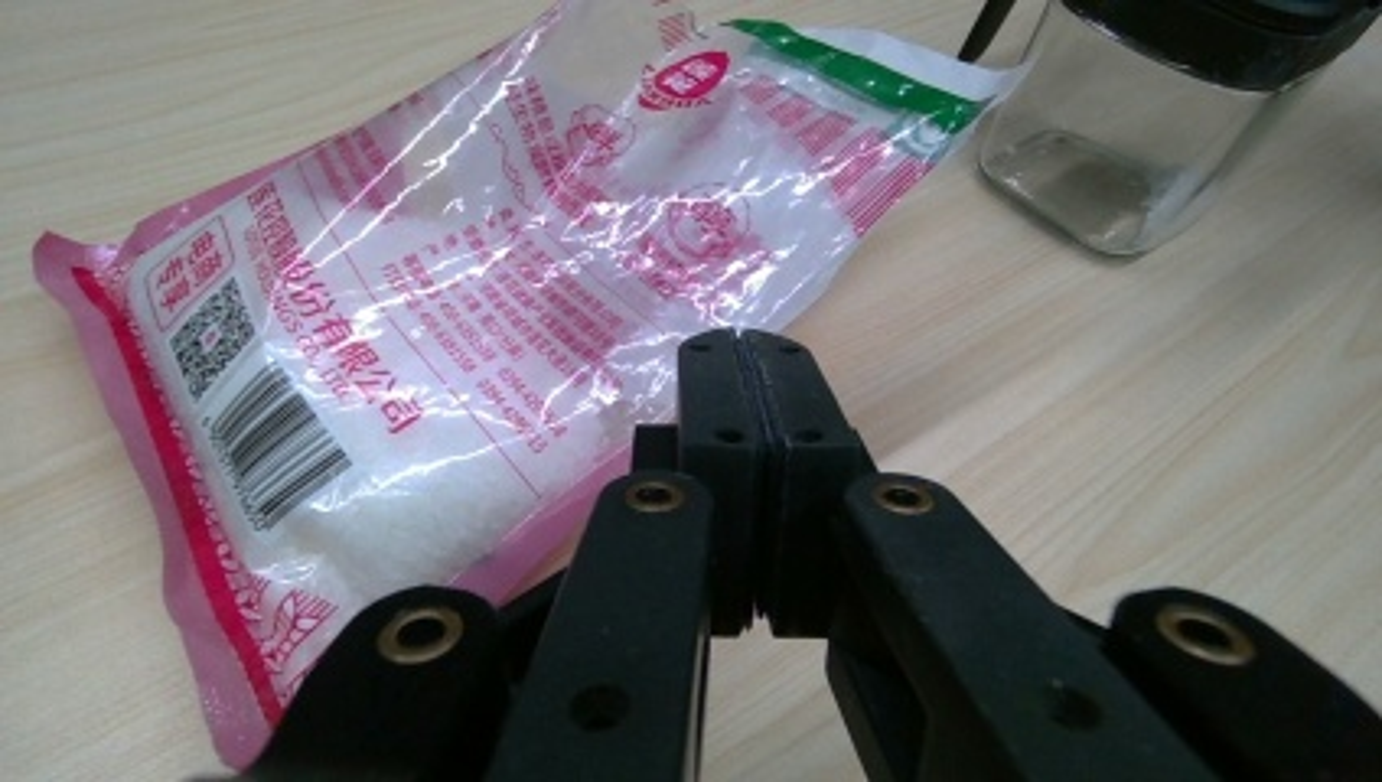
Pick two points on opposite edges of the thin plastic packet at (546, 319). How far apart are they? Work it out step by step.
Real span ≈ 20.1 cm
Endpoints: (151, 497), (960, 133)
Span in the image = sqrt((960 - 151)^2 + (497 - 133)^2) = 887 px
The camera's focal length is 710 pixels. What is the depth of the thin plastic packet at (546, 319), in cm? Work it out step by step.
Distance from the camera = focal length * real span / span in the image = 710 * 20.1 / 887 = 16.1 cm
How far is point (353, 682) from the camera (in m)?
0.054
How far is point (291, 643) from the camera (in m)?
0.137
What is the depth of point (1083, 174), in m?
0.239
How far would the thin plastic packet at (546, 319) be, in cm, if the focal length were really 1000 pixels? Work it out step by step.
Distance from the camera = focal length * real span / span in the image = 1000 * 20.1 / 887 = 22.7 cm
